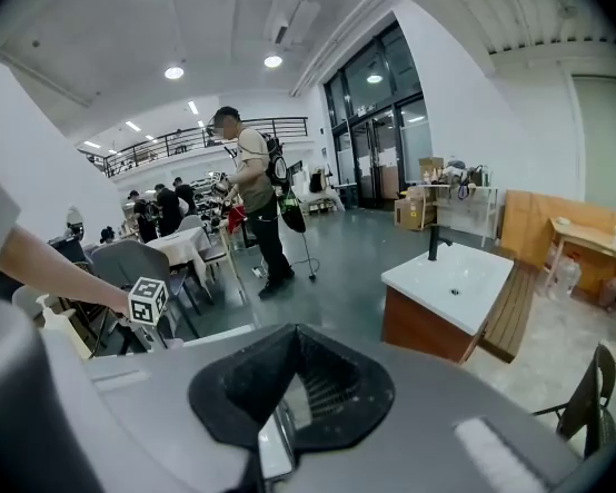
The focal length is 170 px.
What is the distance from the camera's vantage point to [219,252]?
1.442m

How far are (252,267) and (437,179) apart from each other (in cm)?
285.0

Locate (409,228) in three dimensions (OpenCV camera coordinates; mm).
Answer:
(1701, -288, 2562)

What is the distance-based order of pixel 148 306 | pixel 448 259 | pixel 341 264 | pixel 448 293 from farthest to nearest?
pixel 341 264 → pixel 448 259 → pixel 448 293 → pixel 148 306

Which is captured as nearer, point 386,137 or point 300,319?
point 300,319

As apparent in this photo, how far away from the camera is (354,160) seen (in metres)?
4.399

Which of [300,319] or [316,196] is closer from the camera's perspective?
[300,319]

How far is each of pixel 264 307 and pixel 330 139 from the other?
17.687 feet

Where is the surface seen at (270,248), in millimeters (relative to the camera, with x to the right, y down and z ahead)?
(-321, 20, 1419)

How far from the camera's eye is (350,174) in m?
4.805

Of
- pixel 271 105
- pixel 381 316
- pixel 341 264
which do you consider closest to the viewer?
pixel 381 316

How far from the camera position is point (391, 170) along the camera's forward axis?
3.533 m

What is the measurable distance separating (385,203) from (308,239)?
8.385 feet

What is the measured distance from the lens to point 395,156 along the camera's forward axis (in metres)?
3.304

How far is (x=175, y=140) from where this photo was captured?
4.080m

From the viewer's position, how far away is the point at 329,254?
2158 mm

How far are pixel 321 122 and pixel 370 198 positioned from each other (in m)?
2.976

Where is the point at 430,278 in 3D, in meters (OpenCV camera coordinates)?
(0.497, 0.132, 0.591)

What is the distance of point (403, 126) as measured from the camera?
2.869 metres

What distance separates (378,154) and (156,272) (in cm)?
466.8

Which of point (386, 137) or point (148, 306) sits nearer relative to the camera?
point (148, 306)

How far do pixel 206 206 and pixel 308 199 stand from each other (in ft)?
11.513

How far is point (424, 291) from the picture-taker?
0.536m
